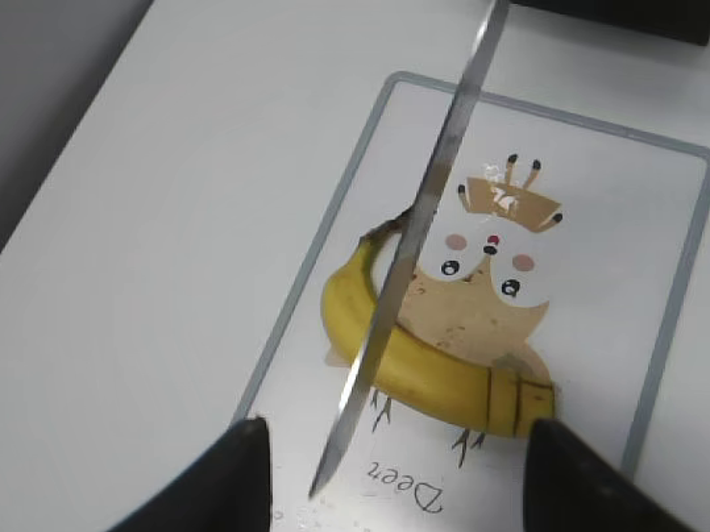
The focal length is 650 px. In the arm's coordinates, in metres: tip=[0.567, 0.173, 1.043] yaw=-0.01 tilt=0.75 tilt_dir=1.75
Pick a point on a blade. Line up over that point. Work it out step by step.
Blade: pixel (414, 252)
Where the gripper would land: (468, 523)
Gap right in the picture ≈ -0.028 m
Gap up in the picture ≈ 0.161 m
Picture right, in the arm's axes = (cos(yaw), sin(yaw)) = (cos(-0.01), sin(-0.01)) = (1.000, -0.010)
Picture up, in the arm's axes = (-sin(yaw), cos(yaw)) = (0.010, 1.000)
Move = gap right × picture right + gap up × picture up = -0.028 × (1.000, -0.010) + 0.161 × (0.010, 1.000) = (-0.026, 0.161) m
Target = tip + move = (0.567, 0.173) + (-0.026, 0.161) = (0.541, 0.334) m
Distance to move = √((-0.026)² + 0.161²) = 0.163 m
Lined up before moving (within 0.02 m)? 0.163 ≥ 0.02, so no
